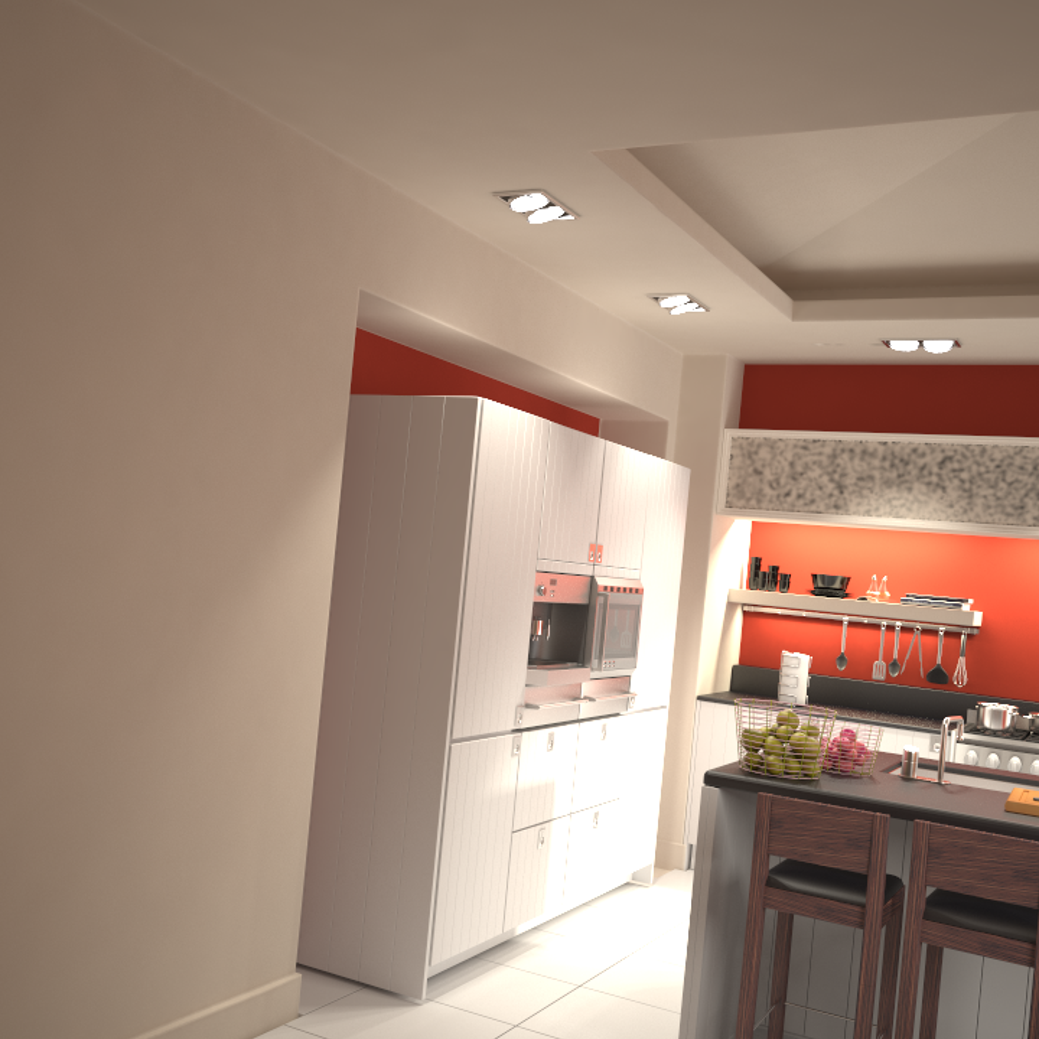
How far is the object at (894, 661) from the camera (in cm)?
759.7
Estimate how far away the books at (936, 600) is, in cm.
735.3
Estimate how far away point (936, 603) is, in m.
7.323
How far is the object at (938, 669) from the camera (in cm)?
748.9
